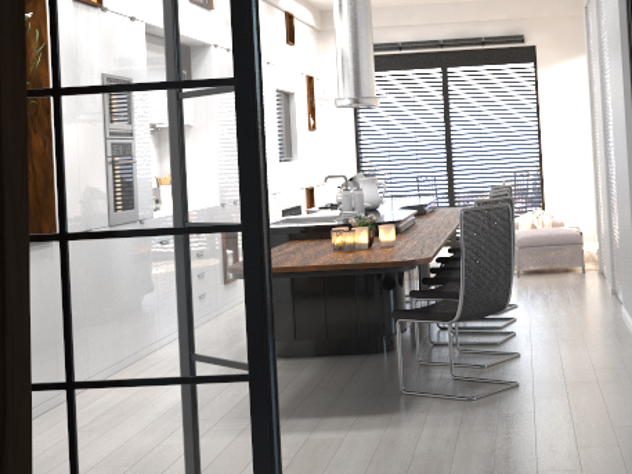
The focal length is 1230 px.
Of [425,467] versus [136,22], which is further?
[425,467]

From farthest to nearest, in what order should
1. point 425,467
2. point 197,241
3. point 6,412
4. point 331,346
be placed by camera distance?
point 331,346 > point 425,467 > point 197,241 > point 6,412

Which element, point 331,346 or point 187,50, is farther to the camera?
point 331,346

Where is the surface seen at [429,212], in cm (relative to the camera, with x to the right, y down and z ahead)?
(99, -22, 1072)

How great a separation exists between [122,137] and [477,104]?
1297 centimetres

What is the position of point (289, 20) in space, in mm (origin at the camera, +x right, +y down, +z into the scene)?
(-325, -2644, 14897)

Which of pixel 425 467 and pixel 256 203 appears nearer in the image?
pixel 256 203

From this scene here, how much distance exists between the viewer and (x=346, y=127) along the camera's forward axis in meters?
16.9

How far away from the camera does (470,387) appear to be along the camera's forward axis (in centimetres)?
690

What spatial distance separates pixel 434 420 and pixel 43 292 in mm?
2363

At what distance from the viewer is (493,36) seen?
16.3 m

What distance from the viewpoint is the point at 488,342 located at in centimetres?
844

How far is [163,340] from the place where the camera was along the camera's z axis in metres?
4.44

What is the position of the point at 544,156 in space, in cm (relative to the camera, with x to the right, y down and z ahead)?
(310, -108, 1647)

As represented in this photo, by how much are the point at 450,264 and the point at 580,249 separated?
333 centimetres

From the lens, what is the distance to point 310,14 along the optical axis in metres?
16.0

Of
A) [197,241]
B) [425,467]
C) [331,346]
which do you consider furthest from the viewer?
[331,346]

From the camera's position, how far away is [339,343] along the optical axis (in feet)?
27.3

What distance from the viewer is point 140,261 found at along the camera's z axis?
175 inches

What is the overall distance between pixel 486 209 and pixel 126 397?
2.77m

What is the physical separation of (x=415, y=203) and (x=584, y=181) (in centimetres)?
656

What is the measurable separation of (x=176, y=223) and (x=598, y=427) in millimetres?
2423

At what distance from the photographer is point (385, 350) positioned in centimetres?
830
